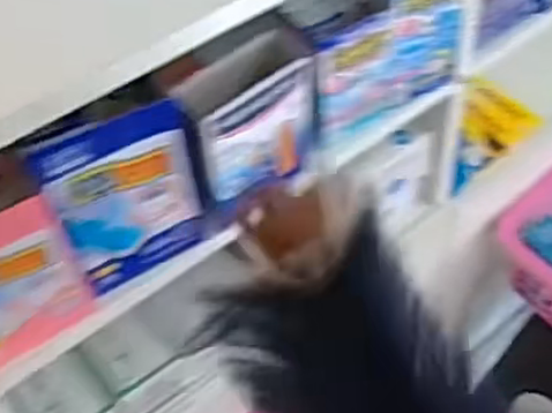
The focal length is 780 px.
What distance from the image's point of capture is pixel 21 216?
52.1cm

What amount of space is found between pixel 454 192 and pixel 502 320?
0.445 meters

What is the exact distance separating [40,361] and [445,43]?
1.395 ft

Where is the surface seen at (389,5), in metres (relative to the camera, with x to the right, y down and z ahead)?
(0.094, -0.166, 0.625)

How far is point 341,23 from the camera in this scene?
62.8 centimetres

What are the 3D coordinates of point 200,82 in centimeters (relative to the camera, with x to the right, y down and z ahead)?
(-5.3, -8.9, 55.8)

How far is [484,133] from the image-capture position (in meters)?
0.942

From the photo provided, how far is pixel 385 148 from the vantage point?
78.8 cm

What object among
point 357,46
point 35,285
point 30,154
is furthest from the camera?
point 357,46

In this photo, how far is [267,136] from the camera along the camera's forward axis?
24.05 inches

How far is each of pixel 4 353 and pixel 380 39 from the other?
0.365 meters

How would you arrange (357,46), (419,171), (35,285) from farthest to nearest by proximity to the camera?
(419,171)
(357,46)
(35,285)

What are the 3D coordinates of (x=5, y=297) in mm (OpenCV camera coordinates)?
(-177, 59, 552)

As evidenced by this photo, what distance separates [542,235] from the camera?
1.002m

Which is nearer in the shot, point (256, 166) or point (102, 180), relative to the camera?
point (102, 180)

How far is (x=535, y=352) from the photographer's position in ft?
3.669

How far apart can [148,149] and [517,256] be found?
611mm

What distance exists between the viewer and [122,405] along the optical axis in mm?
698

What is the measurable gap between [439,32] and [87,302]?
1.208 ft

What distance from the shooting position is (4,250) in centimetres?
52.6

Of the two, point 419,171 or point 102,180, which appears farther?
point 419,171

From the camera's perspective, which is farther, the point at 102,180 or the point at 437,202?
the point at 437,202

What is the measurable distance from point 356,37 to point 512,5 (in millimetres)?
242
